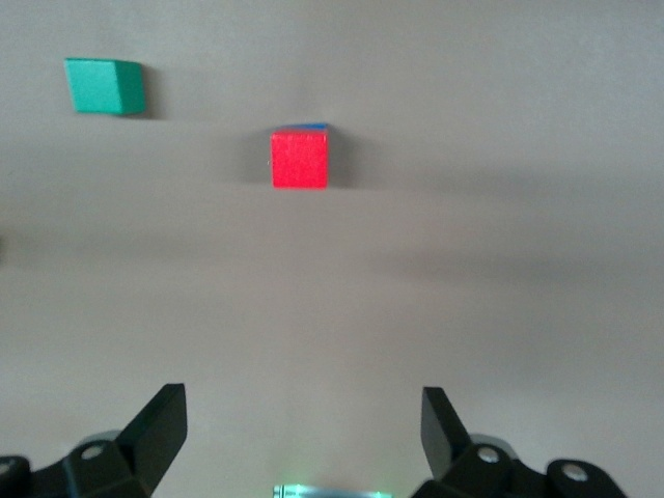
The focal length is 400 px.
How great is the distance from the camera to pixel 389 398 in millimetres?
576

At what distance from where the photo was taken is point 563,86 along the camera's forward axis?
416 mm

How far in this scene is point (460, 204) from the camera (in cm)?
46.6

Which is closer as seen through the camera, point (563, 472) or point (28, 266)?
point (563, 472)

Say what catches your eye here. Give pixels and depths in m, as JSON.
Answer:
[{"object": "red block", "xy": [301, 159], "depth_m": 0.366}, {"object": "green cube", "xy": [105, 86], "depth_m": 0.383}]

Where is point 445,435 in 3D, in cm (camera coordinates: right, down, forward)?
(3.2, 5.4, 11.6)

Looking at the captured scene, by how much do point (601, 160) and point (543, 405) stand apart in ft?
1.14

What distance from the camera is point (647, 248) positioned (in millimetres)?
479

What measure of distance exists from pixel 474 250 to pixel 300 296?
8.82 inches

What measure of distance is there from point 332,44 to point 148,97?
0.21 metres

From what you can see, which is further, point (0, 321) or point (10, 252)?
point (0, 321)

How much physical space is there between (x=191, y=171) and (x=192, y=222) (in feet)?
0.20

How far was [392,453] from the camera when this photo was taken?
0.61 m

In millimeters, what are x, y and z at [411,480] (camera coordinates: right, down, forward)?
(122, 368, 636)

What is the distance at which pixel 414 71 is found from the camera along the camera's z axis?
41.6 cm

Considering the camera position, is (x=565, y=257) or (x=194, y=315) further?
(x=194, y=315)

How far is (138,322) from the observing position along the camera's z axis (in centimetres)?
54.1

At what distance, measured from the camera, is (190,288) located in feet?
1.70
